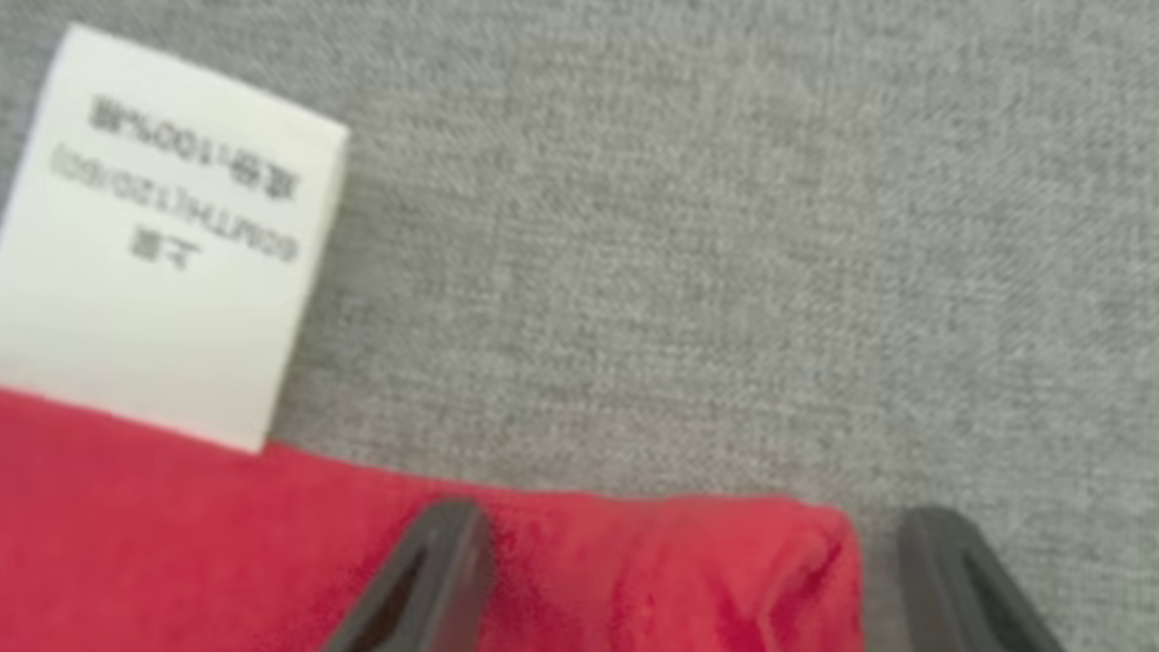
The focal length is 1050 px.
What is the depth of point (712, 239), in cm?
10.5
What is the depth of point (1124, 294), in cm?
10.7
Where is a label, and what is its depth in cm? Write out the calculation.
Pixel: (112, 328)
Opposite edges: (107, 413), (210, 71)
Apparent size = √((210 − 107)² + (413 − 71)²) = 357 px
True size ≈ 3.2 cm
Distance from the camera = focal length × true size / apparent size = 1050 × 3.2 / 357 = 9.4 cm
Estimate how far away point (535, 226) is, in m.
0.10
